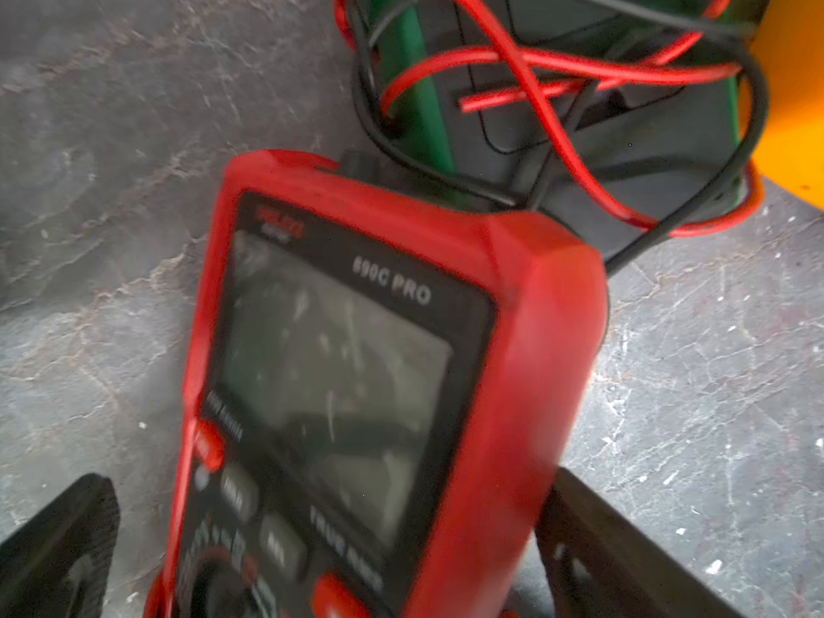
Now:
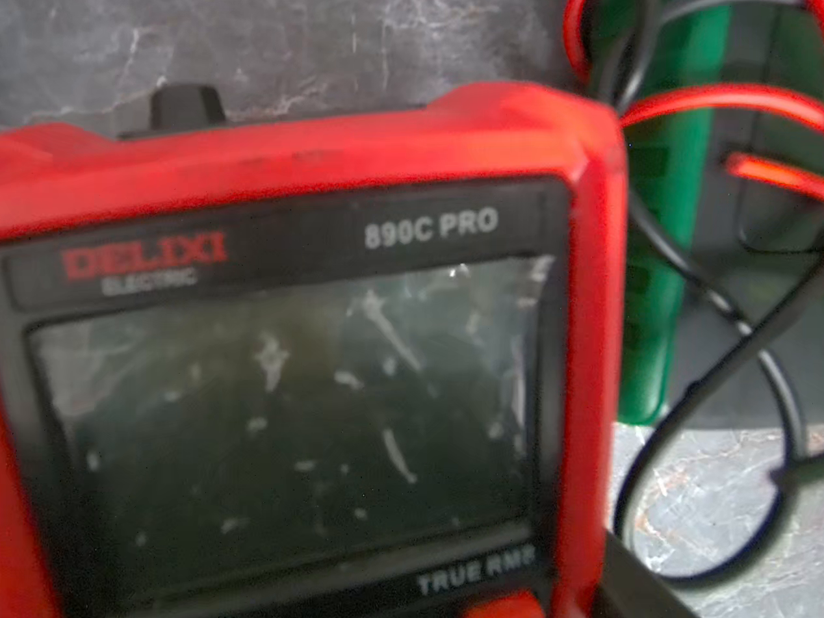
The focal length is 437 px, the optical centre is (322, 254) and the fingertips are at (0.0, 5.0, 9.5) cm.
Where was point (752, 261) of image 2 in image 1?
[515, 160]
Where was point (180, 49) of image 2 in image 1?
[96, 152]
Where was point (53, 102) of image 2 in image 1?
[33, 215]
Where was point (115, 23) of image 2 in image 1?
[52, 153]
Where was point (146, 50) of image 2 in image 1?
[76, 161]
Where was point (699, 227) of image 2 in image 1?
[456, 153]
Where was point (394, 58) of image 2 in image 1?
[237, 99]
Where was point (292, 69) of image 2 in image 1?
[171, 135]
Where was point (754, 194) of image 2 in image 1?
[489, 114]
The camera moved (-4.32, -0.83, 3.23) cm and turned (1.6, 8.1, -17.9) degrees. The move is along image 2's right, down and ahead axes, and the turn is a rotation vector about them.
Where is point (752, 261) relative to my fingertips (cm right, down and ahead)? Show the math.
In image 1: (515, 160)
Lens distortion: small
Corrected for the turn = (515, 160) rotated by (-1.6, -8.1, 17.9) degrees = (462, 228)
Parallax in x = 462 − 752 = -290 px
Pixels from centre = 462 − 322 = 140 px
Depth = (focal length × move right − pixels from centre × move ahead) / parallax = (437 × (-4.32) − 140 × 3.23) / (-290) = (-1887.84 − 452.2) / (-290) = -2340.04 / (-290) = 8.1 cm
Right of the camera = (x − centre x) × depth / focal length = (752 − 322) × 8.1 / 437 = 8.0 cm
Down from the camera = (y − centre y) × depth / focal length = (261 − 254) × 8.1 / 437 = 0.1 cm
Offset = (right, down, depth) − fingertips = (8.0, 0.1, 8.1) − (0.0, 5.0, 9.5) = (8.0, -4.9, -1.4) cm
Would closing now pinch that exact spot? no
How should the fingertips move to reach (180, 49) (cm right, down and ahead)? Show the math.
In image 1: (96, 152)
Lens distortion: small
Corrected for the turn = (96, 152) rotated by (-1.6, -8.1, 17.9) degrees = (60, 78)
Parallax in x = 60 − 180 = -120 px
Pixels from centre = 60 − 322 = -262 px
Depth = (focal length × move right − pixels from centre × move ahead) / parallax = (437 × (-4.32) − (-262) × 3.23) / (-120) = (-1887.84 − (-846.26)) / (-120) = -1041.58 / (-120) = 8.7 cm
Right of the camera ≈ -2.8 cm
Down from the camera ≈ -3.8 cm
Offset = (right, down, depth) − fingertips = (-2.8, -3.8, 8.7) − (0.0, 5.0, 9.5) = (-2.8, -8.8, -0.8) cm
Would closing now pinch that exact spot? no
